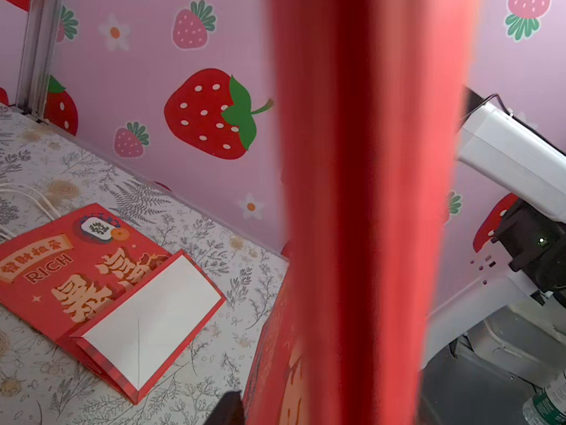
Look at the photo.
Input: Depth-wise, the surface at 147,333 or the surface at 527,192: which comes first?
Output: surface at 527,192
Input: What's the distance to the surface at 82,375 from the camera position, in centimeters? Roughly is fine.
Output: 47
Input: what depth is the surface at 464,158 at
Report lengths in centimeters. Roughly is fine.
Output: 30
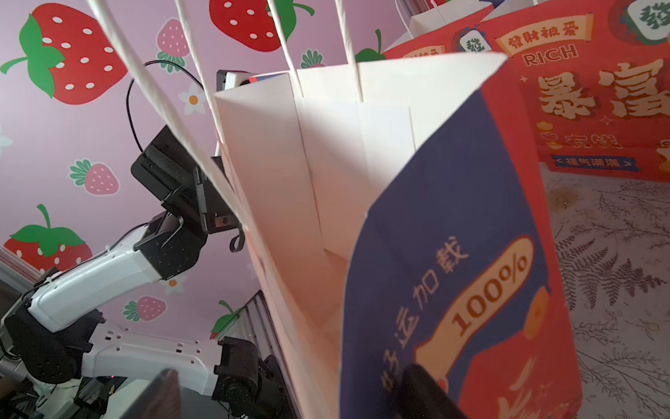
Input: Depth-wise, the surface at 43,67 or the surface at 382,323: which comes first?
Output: surface at 382,323
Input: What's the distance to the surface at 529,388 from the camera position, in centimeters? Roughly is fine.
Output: 14
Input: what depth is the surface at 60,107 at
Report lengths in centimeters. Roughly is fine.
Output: 59
